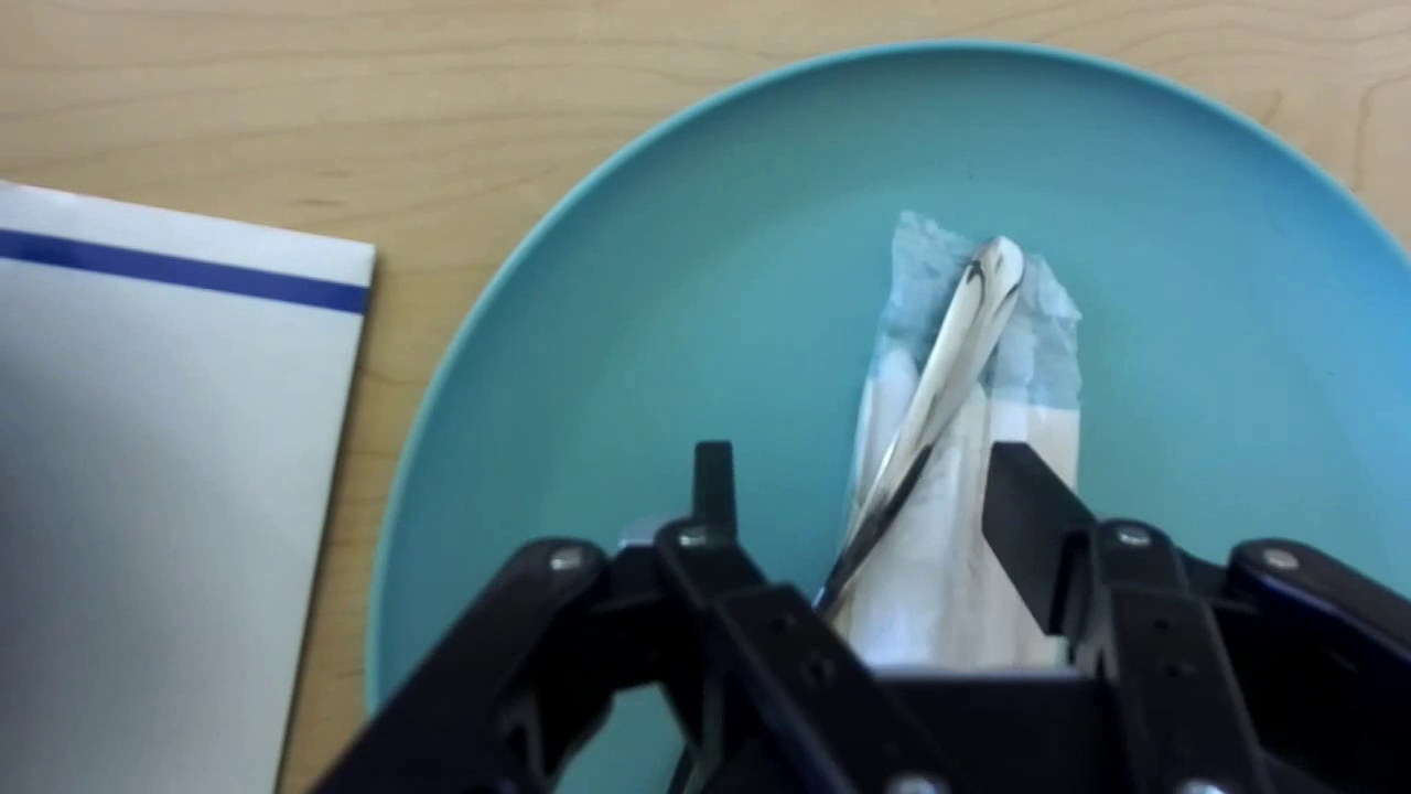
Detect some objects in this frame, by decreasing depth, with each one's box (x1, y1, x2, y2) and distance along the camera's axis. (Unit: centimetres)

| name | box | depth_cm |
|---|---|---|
| teal plate | [367, 42, 1411, 794] | 20.2 |
| silver metal spoon | [815, 237, 1024, 619] | 18.6 |
| white paper envelope | [0, 183, 375, 794] | 17.5 |

